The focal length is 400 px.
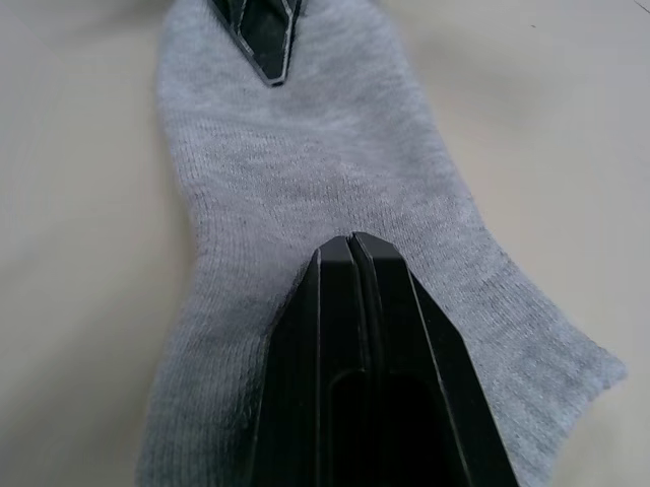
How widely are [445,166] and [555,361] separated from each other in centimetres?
5.8

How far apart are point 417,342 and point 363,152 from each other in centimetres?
6.9

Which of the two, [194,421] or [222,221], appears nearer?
[194,421]

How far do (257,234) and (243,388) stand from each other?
0.036 metres

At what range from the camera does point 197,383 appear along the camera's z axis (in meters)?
0.070

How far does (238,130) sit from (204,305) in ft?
0.187

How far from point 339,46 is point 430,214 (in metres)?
0.067

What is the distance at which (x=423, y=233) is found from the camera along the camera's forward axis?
0.337 ft

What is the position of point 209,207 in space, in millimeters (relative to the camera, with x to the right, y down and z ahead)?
(-27, -8, 95)

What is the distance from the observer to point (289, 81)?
4.98 inches

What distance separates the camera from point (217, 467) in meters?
0.064

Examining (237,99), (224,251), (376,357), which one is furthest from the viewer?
(237,99)

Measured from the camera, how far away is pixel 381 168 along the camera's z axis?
0.113 metres

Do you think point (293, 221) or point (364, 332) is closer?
point (364, 332)

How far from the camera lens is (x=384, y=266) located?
0.240 feet

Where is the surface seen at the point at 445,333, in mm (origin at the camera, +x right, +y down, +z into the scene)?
(20, 15, 65)

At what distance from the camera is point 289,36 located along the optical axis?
0.125 metres

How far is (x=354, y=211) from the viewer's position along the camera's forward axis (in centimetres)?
10.5

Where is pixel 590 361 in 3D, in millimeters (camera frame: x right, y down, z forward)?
(57, 26, 84)

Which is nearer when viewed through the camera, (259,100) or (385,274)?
(385,274)

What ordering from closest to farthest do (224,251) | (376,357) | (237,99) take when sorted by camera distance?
(376,357) < (224,251) < (237,99)

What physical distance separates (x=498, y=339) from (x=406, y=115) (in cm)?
7.0

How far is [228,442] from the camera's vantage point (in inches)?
2.60
